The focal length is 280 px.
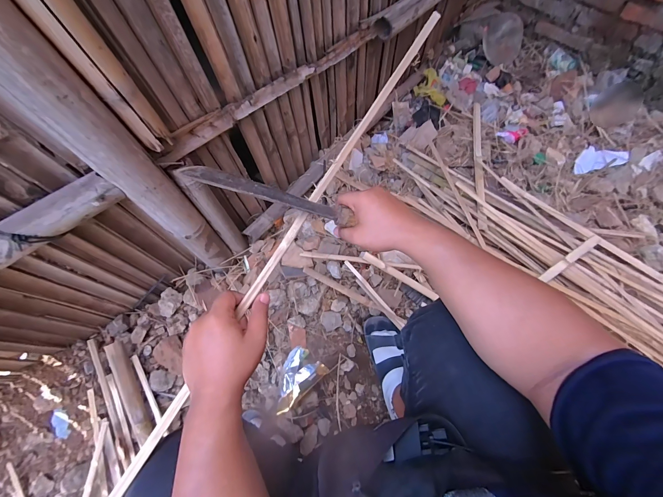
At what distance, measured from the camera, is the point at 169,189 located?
0.516 meters

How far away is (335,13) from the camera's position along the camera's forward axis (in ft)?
2.107

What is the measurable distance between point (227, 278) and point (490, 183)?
82.9cm

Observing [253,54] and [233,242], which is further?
[233,242]

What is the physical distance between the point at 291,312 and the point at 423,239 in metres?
0.504

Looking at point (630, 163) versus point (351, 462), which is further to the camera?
point (630, 163)

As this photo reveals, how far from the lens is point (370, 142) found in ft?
3.297

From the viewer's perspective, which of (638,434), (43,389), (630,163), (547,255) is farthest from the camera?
(630,163)

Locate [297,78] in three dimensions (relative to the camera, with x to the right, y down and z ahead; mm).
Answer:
(-77, -390, 639)

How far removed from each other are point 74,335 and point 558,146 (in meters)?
1.510

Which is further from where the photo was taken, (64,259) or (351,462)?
(351,462)

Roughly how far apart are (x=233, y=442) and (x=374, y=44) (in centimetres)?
97.8

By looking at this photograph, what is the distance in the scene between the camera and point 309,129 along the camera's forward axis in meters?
0.800

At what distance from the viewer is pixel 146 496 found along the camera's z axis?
30.4 cm

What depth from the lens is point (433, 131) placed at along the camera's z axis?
952mm

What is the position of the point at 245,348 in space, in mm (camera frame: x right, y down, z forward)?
(-98, 114, 317)

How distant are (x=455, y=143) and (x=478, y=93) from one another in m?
0.247

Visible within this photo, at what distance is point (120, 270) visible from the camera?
24.71 inches

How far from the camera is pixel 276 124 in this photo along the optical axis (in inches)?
27.22

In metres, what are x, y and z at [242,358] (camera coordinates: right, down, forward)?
(-0.100, 0.123, 0.312)

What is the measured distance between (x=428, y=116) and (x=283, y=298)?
0.828 m

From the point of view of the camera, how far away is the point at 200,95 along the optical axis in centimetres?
51.3

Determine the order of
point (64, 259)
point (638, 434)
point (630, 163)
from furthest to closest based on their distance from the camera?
point (630, 163)
point (64, 259)
point (638, 434)
